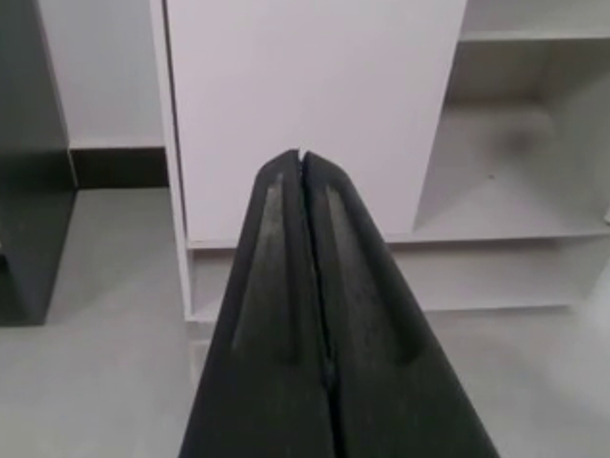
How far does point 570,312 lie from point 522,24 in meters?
0.382

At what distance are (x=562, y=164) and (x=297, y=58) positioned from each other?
1.305ft

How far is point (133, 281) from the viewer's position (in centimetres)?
77.8

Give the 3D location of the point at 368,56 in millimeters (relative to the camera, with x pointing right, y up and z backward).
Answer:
(52, 145, -530)

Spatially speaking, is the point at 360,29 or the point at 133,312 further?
the point at 133,312

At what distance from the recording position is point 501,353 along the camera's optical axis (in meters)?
0.743

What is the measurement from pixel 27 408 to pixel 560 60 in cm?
73.5

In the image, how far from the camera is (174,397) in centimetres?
67.1

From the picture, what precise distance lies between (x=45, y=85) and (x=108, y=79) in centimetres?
8.3

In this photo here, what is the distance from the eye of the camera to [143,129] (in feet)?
2.765

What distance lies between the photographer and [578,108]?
0.751 metres

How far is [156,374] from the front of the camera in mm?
688

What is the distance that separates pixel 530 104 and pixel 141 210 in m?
0.542

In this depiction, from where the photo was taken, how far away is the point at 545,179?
2.443ft

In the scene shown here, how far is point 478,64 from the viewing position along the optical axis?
2.649ft

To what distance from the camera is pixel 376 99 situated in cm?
55.9

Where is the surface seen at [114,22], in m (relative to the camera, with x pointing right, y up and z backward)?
(-0.236, 0.255, -0.744)

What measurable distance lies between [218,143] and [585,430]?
0.486 meters

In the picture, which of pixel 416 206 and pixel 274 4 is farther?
pixel 416 206

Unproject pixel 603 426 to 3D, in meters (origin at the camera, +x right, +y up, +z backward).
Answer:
(0.312, -0.207, -0.695)

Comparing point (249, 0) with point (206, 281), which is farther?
point (206, 281)
